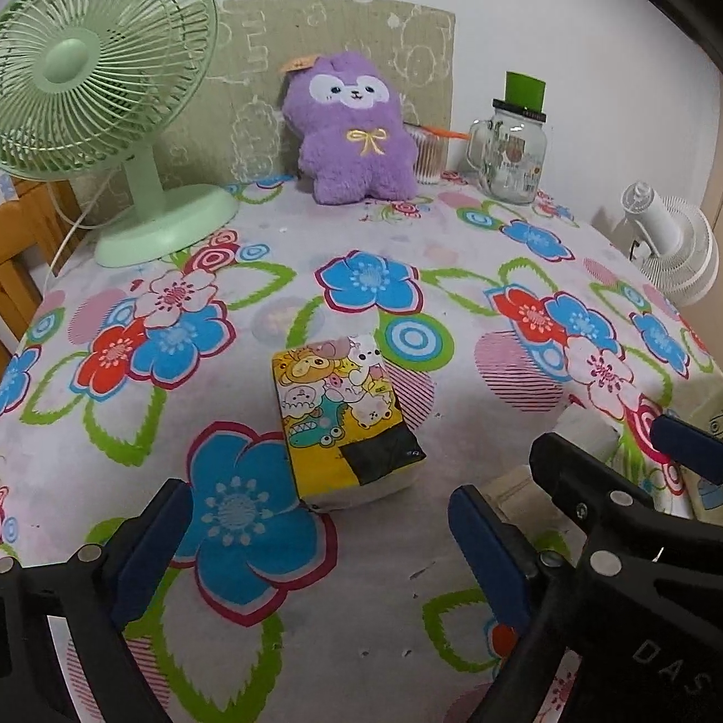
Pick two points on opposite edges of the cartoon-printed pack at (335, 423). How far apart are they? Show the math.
Physical size ~ 4.9 cm
Edge pixels: (284, 435), (400, 408)
Size in the image = sqrt((400 - 284)**2 + (435 - 408)**2) = 119 px
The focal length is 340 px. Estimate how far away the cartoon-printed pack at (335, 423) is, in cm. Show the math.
Depth = focal length * physical size / size in the image = 340 * 4.9 / 119 = 14.0 cm
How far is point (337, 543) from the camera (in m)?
0.130
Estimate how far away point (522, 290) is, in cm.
22.8
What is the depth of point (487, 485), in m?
0.131
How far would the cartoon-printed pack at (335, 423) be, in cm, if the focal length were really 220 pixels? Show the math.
Depth = focal length * physical size / size in the image = 220 * 4.9 / 119 = 9.1 cm
